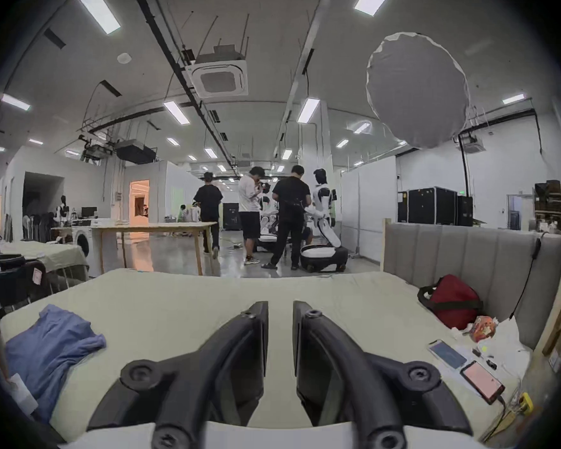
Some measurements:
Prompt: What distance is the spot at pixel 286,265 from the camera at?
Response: Around 2.90 meters.

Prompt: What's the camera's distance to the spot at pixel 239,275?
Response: Around 2.43 meters.

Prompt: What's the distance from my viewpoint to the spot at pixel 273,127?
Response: Around 7.11 meters.

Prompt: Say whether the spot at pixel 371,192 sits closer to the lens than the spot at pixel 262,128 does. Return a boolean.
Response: True

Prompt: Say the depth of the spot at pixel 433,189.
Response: Around 2.87 meters.

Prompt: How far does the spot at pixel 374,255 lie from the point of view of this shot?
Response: Around 2.82 meters.

